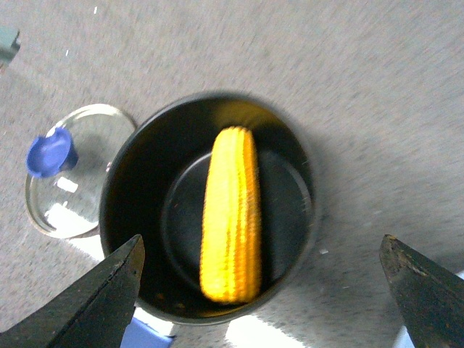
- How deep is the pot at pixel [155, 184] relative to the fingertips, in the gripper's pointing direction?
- The pot at pixel [155, 184]: 163 millimeters.
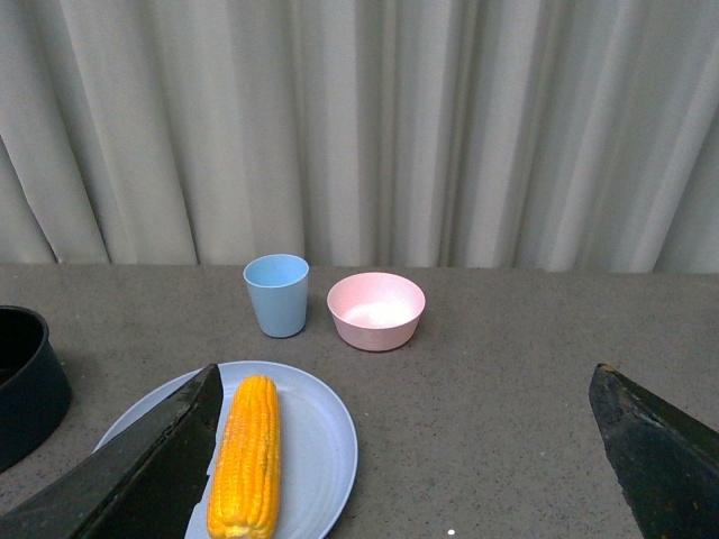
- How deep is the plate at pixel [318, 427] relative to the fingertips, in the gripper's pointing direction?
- The plate at pixel [318, 427]: 218 millimeters.
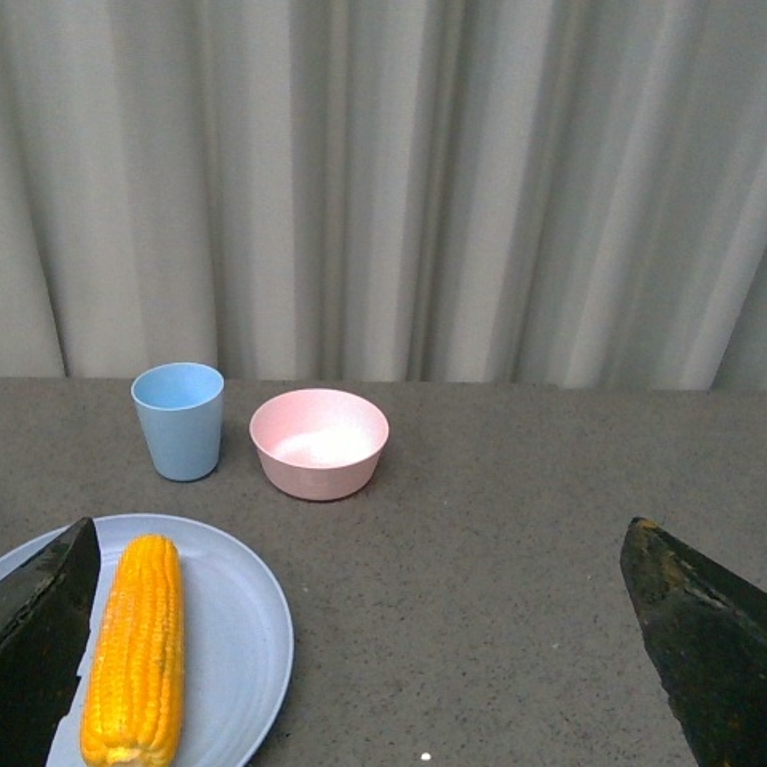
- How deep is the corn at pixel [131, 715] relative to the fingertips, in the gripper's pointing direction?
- The corn at pixel [131, 715]: 116 millimeters.
